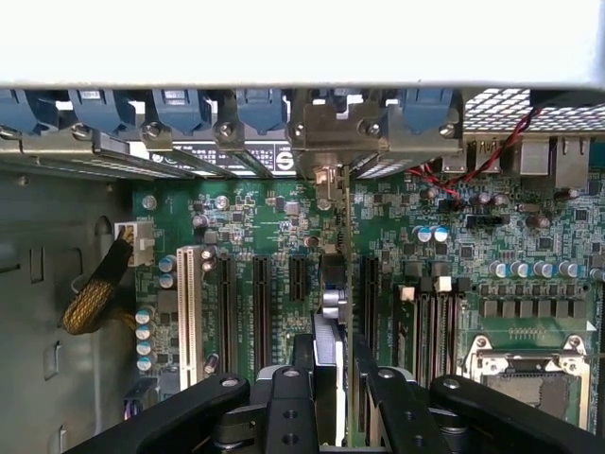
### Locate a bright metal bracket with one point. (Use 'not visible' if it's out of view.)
(331, 128)

